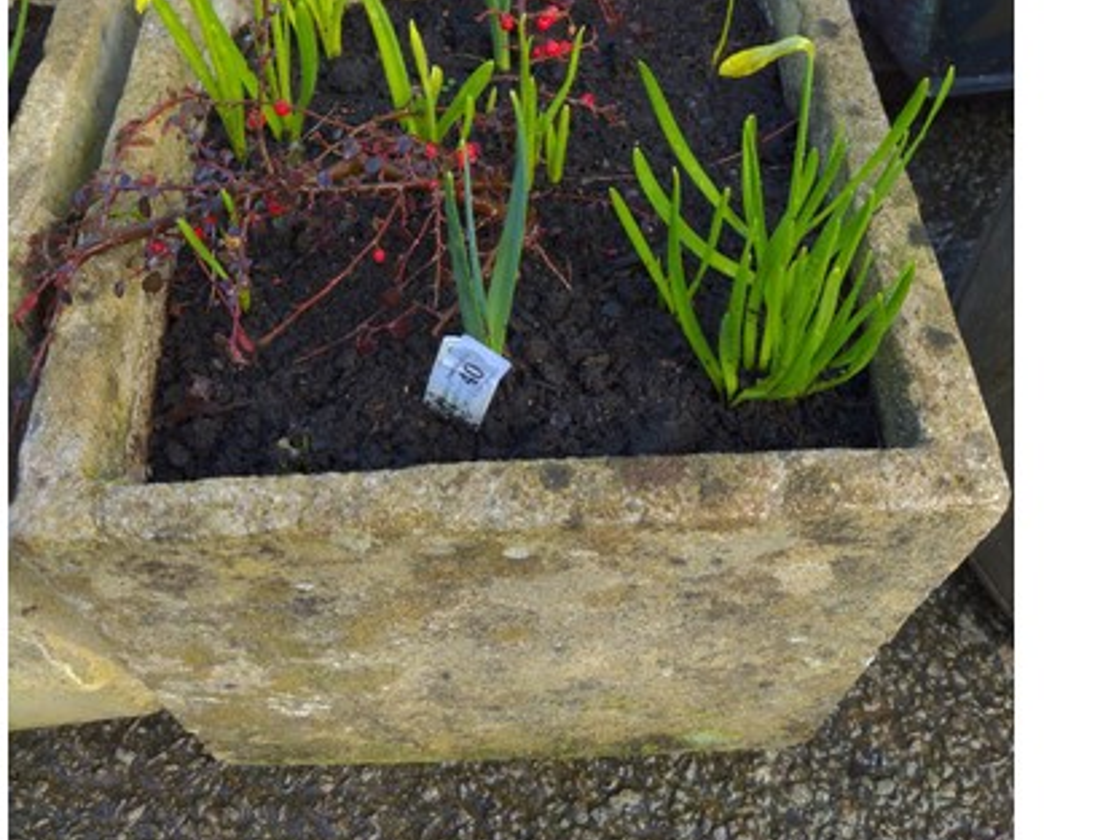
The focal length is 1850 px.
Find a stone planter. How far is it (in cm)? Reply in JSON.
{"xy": [513, 538], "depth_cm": 78.6}
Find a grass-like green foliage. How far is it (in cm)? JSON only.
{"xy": [784, 258], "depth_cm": 79.9}
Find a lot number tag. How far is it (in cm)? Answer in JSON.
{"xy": [465, 379], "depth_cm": 82.1}
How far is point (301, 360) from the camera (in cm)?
88.1
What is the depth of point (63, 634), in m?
0.929
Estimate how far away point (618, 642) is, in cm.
87.8
